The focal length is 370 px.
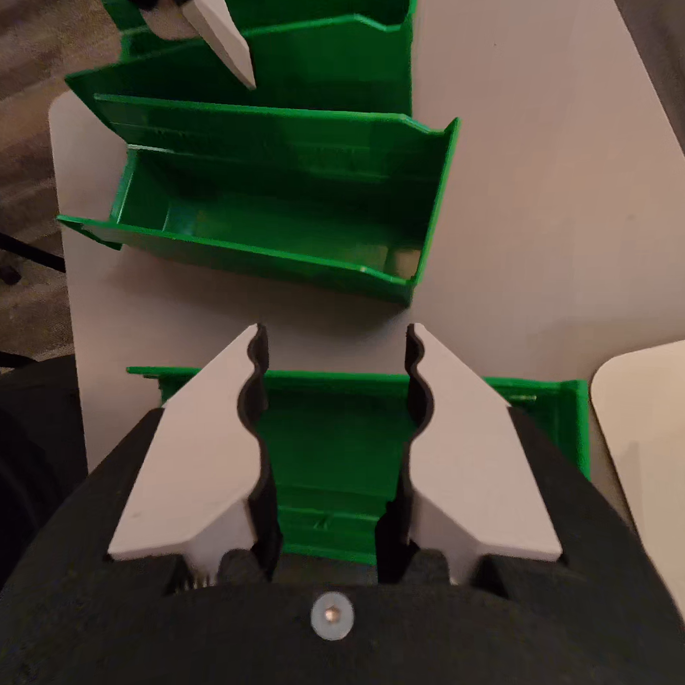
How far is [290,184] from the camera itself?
332 mm

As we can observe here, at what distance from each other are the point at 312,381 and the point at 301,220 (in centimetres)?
18.3

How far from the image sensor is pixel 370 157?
0.270 meters

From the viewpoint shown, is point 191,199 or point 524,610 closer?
point 524,610

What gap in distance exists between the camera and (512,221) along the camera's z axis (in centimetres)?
31.5

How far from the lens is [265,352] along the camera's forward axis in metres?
0.134

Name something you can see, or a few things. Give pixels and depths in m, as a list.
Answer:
- green bin [335,469]: 0.307 m
- desk [539,208]: 0.313 m

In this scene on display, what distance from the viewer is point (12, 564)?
0.880 ft

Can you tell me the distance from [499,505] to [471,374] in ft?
0.142

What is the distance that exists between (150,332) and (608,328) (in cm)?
40.5

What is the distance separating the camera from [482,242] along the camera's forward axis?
0.317 meters

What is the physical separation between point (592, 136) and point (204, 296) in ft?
1.194

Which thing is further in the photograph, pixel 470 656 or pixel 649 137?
pixel 649 137

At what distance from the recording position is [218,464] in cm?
7.4

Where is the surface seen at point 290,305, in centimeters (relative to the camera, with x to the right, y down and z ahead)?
(-5.0, -3.3, 34.2)

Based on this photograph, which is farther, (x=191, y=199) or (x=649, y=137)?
(x=191, y=199)

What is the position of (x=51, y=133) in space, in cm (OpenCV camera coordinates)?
(-35.0, -24.9, 44.7)

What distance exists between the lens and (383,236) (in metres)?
0.334
